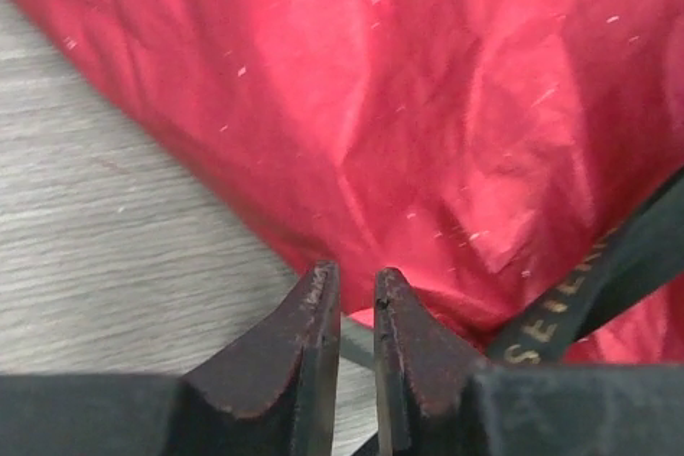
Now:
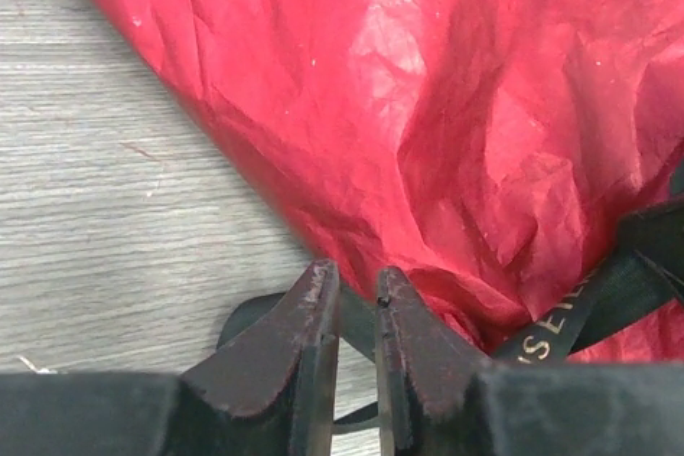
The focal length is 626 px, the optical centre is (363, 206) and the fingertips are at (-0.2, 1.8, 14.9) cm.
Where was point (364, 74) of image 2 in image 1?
[297, 79]
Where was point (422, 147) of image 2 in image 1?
[375, 153]
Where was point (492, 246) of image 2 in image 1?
[482, 249]
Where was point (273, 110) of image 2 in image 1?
[210, 127]
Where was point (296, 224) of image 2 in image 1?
[264, 237]
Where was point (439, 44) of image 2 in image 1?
[383, 32]
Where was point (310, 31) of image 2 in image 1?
[235, 36]
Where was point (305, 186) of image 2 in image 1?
[256, 204]
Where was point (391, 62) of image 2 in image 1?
[326, 62]
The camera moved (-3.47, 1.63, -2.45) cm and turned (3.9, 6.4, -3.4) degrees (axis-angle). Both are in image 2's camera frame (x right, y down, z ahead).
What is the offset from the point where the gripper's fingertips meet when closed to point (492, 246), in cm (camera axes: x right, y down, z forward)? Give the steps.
Match in image 1: (482, 249)
Lens distortion: small
Without the rotation = (482, 249) rotated by (-3.9, -6.4, 3.4) degrees = (407, 296)
Parallax in x = 407 - 492 = -85 px
Pixels from centre = 407 - 363 = 44 px
Depth = (focal length · move right - pixels from centre · move ahead) / parallax = (626 · (-3.47) - 44 · (-2.45)) / (-85) = (-2172.22 - (-107.8)) / (-85) = -2064.42 / (-85) = 24.3 cm
Right of the camera = (x - centre x) · depth / focal length = (492 - 363) · 24.3 / 626 = 5.0 cm
Down from the camera = (y - centre y) · depth / focal length = (246 - 206) · 24.3 / 626 = 1.6 cm
From the fingertips = (right, down, depth) - fingertips = (5.0, 1.6, 24.3) - (-0.2, 1.8, 14.9) = (5.2, -0.2, 9.4) cm
Between the fingers? no
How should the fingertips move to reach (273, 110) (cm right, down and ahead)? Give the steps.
Match in image 1: (210, 127)
Lens distortion: small
Without the rotation = (210, 127) rotated by (-3.9, -6.4, 3.4) degrees = (139, 157)
Parallax in x = 139 - 273 = -134 px
Pixels from centre = 139 - 363 = -224 px
Depth = (focal length · move right - pixels from centre · move ahead) / parallax = (626 · (-3.47) - (-224) · (-2.45)) / (-134) = (-2172.22 - 548.8) / (-134) = -2721.02 / (-134) = 20.3 cm
Right of the camera = (x - centre x) · depth / focal length = (273 - 363) · 20.3 / 626 = -2.9 cm
Down from the camera = (y - centre y) · depth / focal length = (110 - 206) · 20.3 / 626 = -3.1 cm
From the fingertips = (right, down, depth) - fingertips = (-2.9, -3.1, 20.3) - (-0.2, 1.8, 14.9) = (-2.7, -4.9, 5.4) cm
Between the fingers? no
